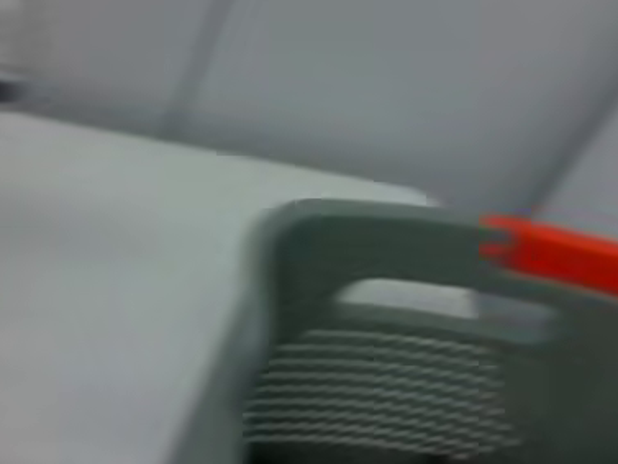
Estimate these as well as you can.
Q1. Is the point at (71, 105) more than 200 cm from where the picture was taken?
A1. No.

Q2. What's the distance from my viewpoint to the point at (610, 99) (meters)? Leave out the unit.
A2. 0.754

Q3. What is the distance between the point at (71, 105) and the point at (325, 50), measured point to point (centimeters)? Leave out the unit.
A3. 18.4

